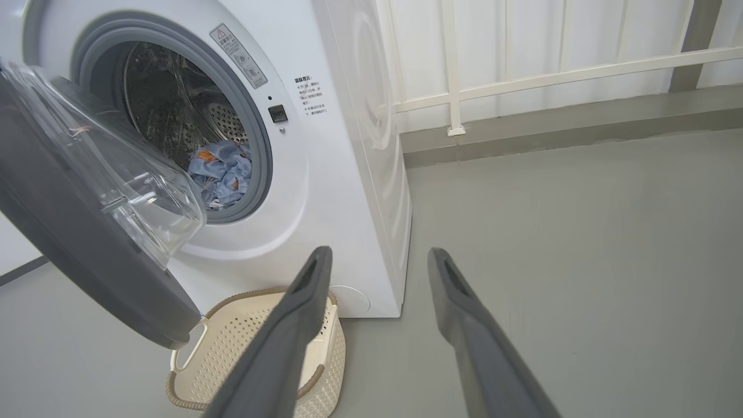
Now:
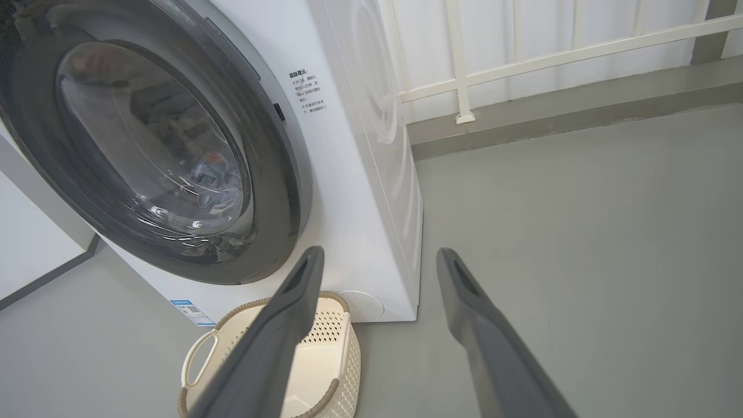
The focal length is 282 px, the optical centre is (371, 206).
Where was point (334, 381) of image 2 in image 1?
[320, 366]
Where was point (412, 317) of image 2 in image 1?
[396, 314]
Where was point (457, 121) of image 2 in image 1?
[448, 133]
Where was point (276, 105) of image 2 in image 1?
[280, 106]
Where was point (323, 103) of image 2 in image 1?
[323, 107]
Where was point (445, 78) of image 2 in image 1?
[439, 91]
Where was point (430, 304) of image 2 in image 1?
[414, 304]
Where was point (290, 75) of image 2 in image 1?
[295, 80]
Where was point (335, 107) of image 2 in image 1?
[334, 112]
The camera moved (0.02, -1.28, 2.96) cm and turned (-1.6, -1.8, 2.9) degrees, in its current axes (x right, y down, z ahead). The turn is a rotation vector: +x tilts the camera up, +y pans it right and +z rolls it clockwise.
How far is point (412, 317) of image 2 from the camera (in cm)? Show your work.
In image 1: (396, 314)
Lens distortion: small
Corrected for the turn = (396, 314) rotated by (1.6, 1.8, -2.9) degrees = (410, 304)
Shift in y = 304 - 317 = -13 px
Pixels from centre = 304 - 206 = 98 px
Depth = (focal length · move down - pixels from centre · move ahead) / shift = (282 · (-1.28) - 98 · 2.96) / (-13) = (-360.96 - 290.08) / (-13) = -651.04 / (-13) = 50.1 cm
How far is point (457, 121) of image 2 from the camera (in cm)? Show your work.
In image 1: (448, 133)
Lens distortion: small
Corrected for the turn = (448, 133) rotated by (1.6, 1.8, -2.9) degrees = (454, 120)
Shift in x = 454 - 457 = -3 px, too small to triangulate
Depth by eye ≈ 105.0 cm
